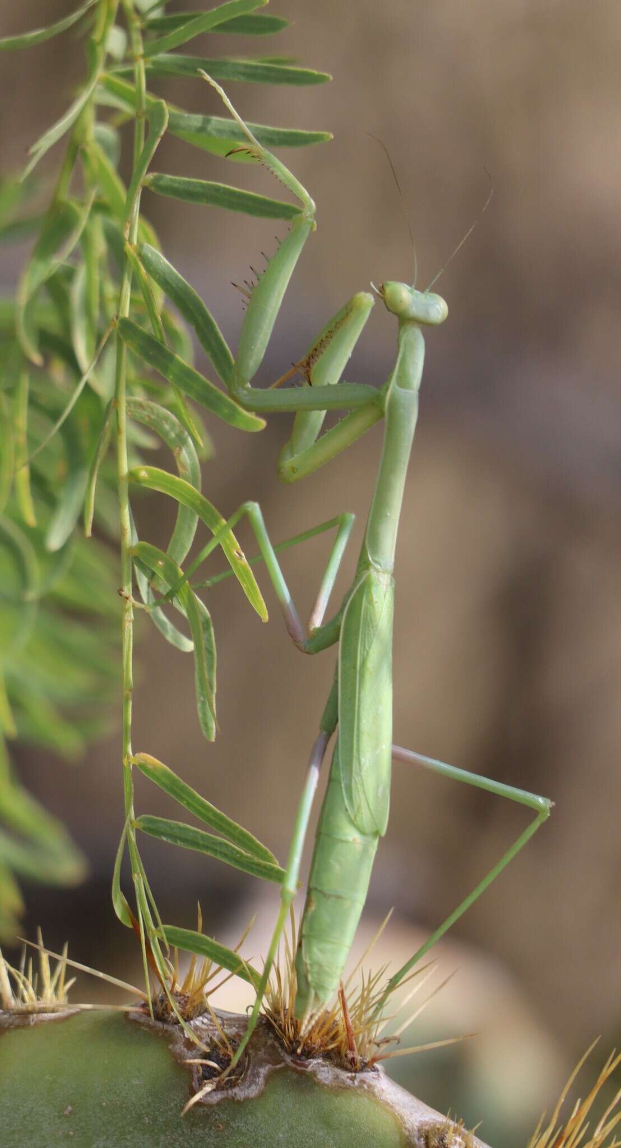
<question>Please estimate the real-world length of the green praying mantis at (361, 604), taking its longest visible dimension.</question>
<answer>3.2 inches</answer>
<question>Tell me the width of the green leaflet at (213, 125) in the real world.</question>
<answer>0.1 inches</answer>
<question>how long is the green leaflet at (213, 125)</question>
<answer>0.7 inches</answer>
